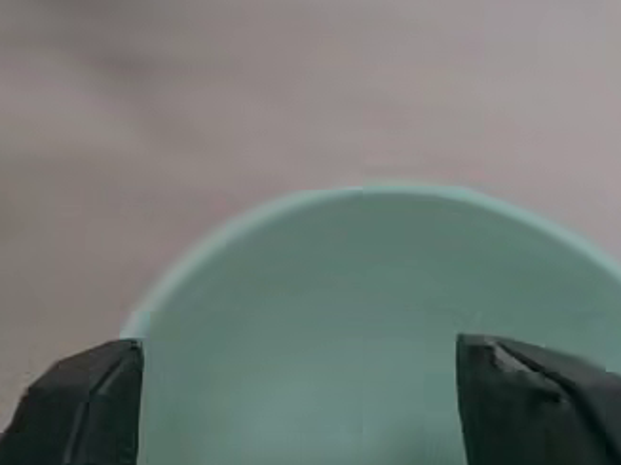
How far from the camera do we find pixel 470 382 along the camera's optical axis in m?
0.100

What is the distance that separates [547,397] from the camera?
7.7 cm

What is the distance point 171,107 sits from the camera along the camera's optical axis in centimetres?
28.2

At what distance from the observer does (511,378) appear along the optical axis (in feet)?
0.284

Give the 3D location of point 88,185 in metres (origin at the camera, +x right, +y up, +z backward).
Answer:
(-0.074, 0.016, -0.245)

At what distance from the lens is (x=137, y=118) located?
0.274 m

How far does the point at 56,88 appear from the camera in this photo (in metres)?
0.275

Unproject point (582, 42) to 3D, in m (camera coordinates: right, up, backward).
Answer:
(0.134, 0.094, -0.396)

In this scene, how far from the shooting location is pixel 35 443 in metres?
0.066

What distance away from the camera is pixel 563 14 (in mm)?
411

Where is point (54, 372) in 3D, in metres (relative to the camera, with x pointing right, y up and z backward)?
(-0.028, -0.015, -0.078)

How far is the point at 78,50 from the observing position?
0.958 feet
